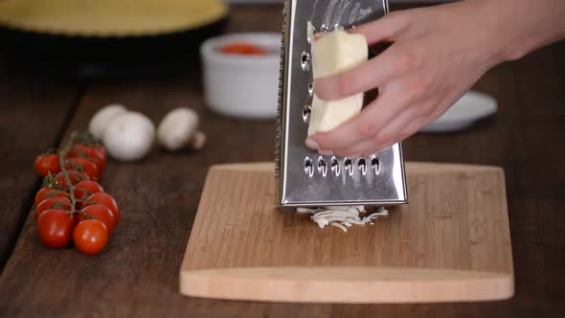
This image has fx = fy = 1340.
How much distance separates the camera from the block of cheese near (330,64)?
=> 0.99 metres
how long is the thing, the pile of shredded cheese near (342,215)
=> 0.07 metres
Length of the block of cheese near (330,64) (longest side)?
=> 0.07 metres
